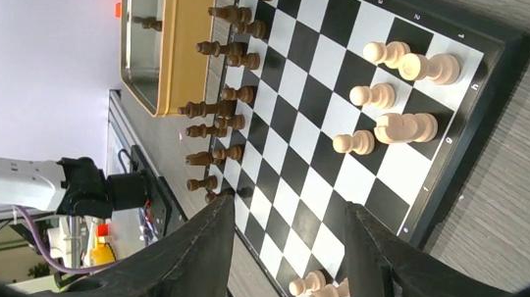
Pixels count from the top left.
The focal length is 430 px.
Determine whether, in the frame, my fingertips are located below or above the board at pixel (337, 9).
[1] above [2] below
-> 2
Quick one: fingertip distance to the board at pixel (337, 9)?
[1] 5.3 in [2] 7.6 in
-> 2
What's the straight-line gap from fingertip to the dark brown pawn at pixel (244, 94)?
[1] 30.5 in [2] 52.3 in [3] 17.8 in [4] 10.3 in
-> 4
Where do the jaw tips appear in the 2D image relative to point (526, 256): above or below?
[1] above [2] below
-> 1
